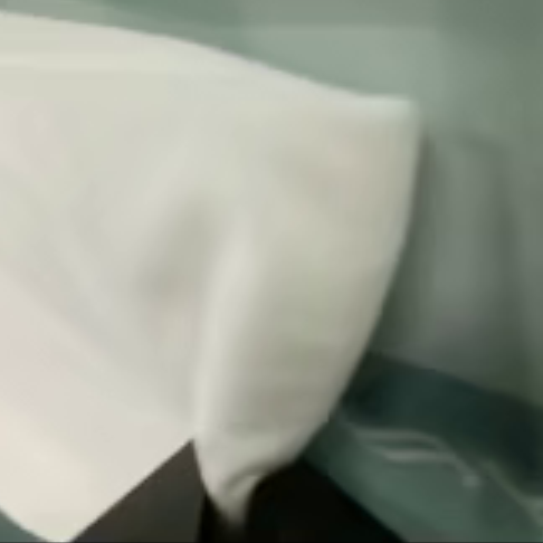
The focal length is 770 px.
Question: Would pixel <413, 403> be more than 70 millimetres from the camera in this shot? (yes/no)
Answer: yes

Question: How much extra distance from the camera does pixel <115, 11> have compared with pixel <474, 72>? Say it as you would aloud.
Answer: fifty-seven millimetres

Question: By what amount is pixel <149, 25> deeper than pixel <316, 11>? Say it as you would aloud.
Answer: thirty-three millimetres

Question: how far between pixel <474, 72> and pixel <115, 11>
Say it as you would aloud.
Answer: ninety-one millimetres

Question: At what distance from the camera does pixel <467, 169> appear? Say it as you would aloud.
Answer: one hundred twenty-six millimetres

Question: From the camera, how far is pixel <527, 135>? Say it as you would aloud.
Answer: one hundred sixteen millimetres

